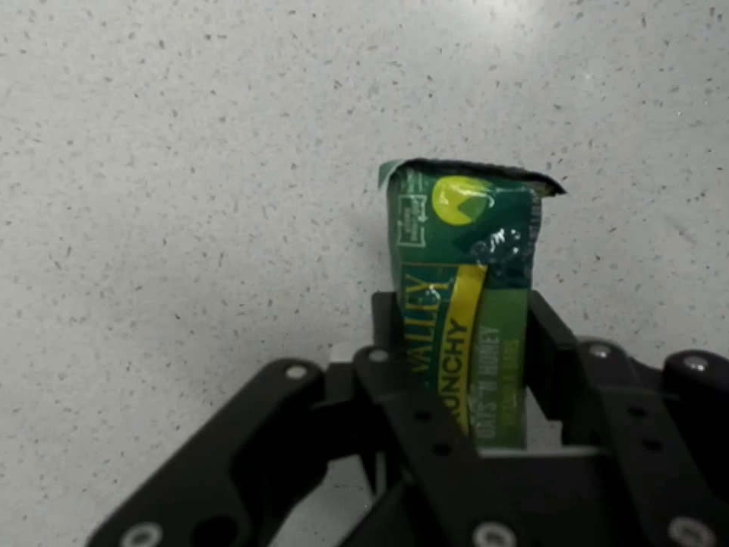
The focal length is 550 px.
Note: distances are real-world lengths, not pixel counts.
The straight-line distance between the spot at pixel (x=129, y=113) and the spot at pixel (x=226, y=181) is 5.0 cm.
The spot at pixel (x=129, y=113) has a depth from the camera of 23.6 cm.
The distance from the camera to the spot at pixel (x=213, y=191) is 24.1 cm.
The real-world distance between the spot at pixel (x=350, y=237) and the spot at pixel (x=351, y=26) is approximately 8.6 cm.
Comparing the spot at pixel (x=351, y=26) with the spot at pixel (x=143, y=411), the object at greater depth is the spot at pixel (x=143, y=411).
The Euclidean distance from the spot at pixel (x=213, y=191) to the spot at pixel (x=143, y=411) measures 11.2 cm.
